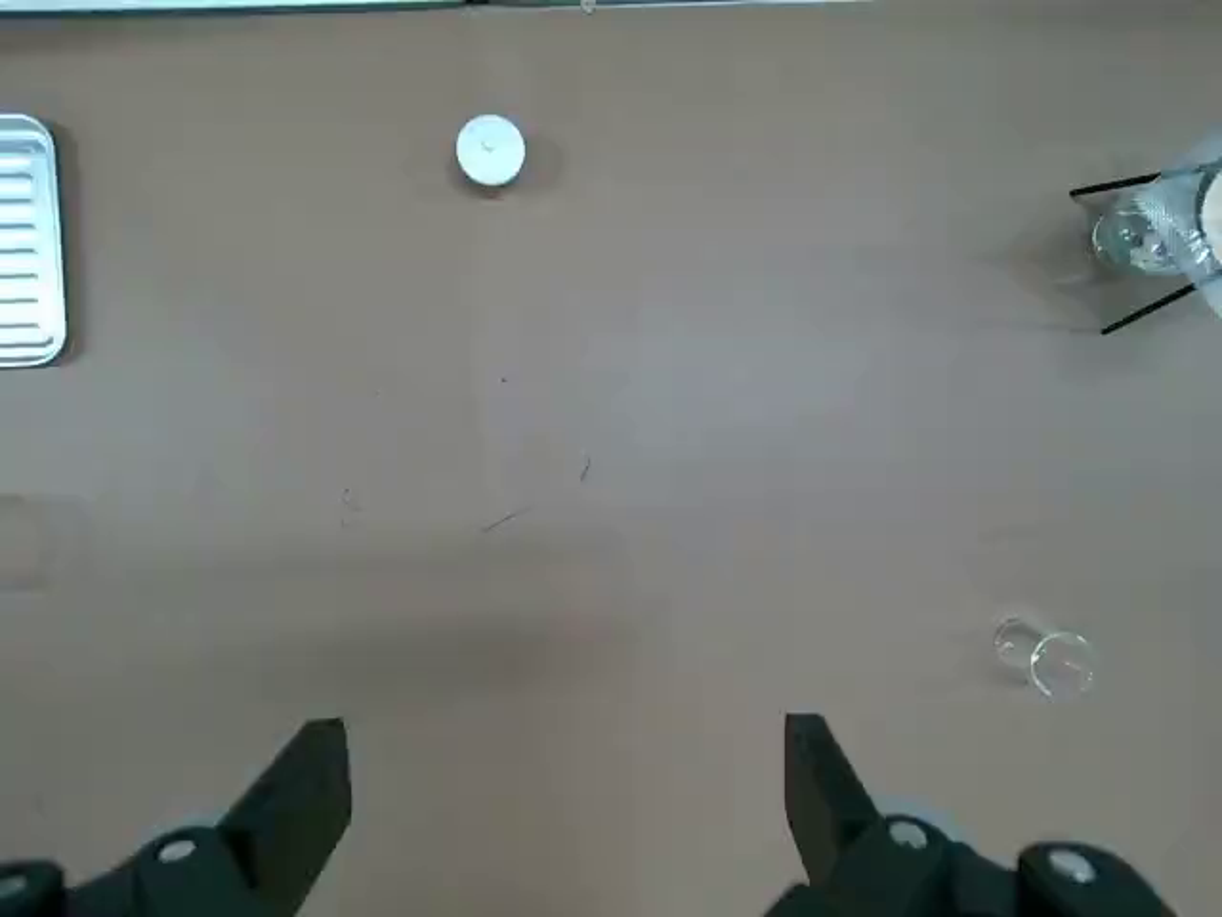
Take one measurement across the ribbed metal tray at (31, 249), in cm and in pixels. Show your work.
Actual size: about 19.7 cm
Opposite edges: (33, 119), (33, 365)
Apparent size = 365 - 119 = 246 px
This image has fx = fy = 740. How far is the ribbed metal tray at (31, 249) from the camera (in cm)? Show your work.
Depth = focal length * actual size / apparent size = 740 * 19.7 / 246 = 59.3 cm
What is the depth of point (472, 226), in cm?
60.3
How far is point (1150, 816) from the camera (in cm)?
61.5
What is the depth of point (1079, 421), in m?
0.611
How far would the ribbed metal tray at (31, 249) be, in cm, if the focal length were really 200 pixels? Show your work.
Depth = focal length * actual size / apparent size = 200 * 19.7 / 246 = 16.0 cm
